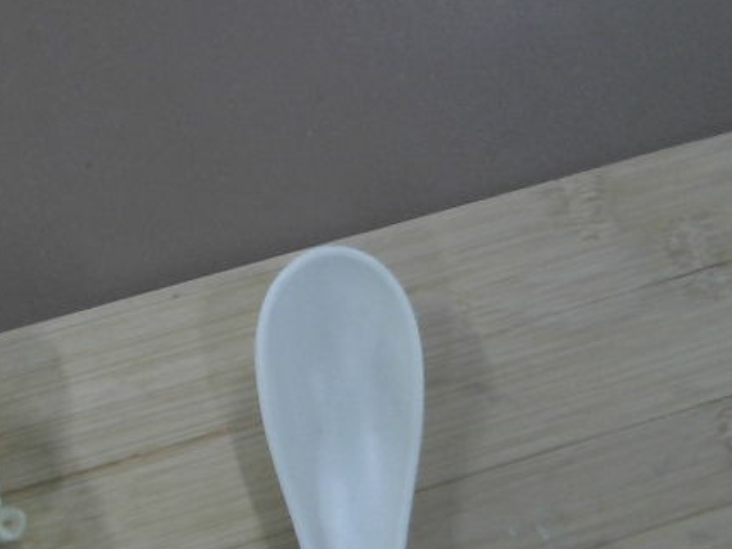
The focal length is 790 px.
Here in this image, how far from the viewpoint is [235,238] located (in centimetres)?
21.2

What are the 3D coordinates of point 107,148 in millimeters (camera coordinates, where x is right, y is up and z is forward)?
(-72, 35, 218)

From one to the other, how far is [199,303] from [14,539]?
6.6 centimetres

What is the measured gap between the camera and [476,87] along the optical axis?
23.1 centimetres

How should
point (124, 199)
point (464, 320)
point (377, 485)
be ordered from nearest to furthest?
point (377, 485) → point (464, 320) → point (124, 199)

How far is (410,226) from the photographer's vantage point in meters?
0.20

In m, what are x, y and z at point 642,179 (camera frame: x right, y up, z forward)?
(0.071, 0.024, 0.208)

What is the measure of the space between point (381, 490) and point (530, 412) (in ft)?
0.14

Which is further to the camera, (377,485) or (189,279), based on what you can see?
(189,279)

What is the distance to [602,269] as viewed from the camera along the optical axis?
0.20 metres

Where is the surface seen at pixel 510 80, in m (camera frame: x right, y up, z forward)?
(0.042, 0.056, 0.233)

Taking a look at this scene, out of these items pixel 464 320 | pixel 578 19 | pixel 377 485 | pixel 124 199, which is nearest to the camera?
pixel 377 485

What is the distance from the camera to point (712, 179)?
209mm

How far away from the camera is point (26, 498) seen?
17.1 cm

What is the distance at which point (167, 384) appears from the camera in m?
0.18

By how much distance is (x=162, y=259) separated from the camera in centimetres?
20.8

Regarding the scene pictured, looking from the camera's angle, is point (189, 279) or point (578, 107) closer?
point (189, 279)

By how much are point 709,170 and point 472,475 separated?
101 millimetres

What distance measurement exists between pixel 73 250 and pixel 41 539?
0.249 ft

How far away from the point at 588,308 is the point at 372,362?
0.06 m

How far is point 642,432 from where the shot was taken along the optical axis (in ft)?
0.61

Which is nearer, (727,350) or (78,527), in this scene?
(78,527)

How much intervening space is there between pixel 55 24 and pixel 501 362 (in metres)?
0.16
